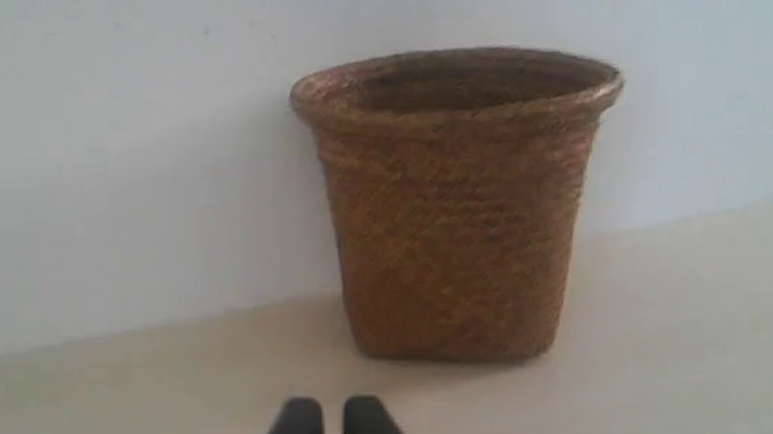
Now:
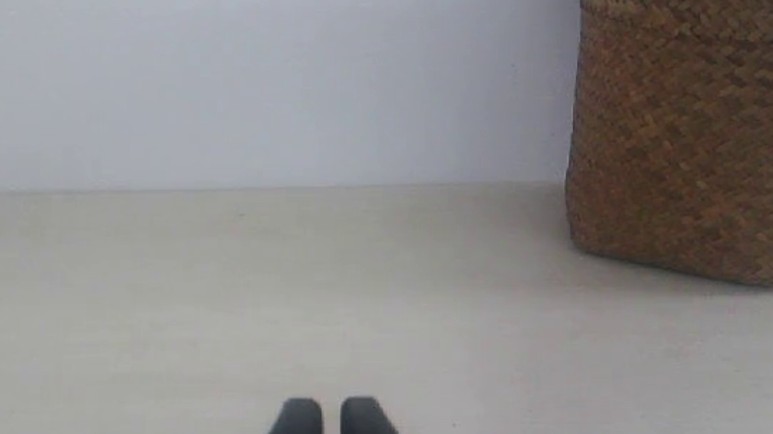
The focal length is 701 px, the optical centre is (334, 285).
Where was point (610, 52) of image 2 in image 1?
[349, 195]
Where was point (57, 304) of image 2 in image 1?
out of view
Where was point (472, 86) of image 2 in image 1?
[247, 222]
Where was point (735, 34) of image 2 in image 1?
[436, 178]
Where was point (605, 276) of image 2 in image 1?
[392, 375]
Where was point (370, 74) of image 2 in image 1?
[151, 226]
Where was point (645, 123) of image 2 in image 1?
[389, 249]
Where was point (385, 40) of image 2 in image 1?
[158, 195]
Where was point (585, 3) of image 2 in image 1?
[321, 158]
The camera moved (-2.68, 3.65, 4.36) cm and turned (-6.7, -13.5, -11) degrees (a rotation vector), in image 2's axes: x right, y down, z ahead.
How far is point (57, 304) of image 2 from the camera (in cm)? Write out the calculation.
Same point in image 1: out of view, so can't triangulate
Depth ≈ 52.2 cm
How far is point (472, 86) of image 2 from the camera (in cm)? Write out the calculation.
Same point in image 1: (247, 222)
Lens distortion: small
Corrected for the turn = (247, 222) rotated by (6.7, 13.5, 11) degrees = (434, 138)
Disparity in y = 138 − 86 = 52 px
Pixels from centre = 138 − 285 = -147 px
Depth = (focal length × move down − pixels from centre × move ahead) ÷ disparity = (701 × 3.65 − (-147) × 4.36) ÷ 52 = (2558.65 − (-640.92)) ÷ 52 = 3199.57 ÷ 52 = 61.5 cm
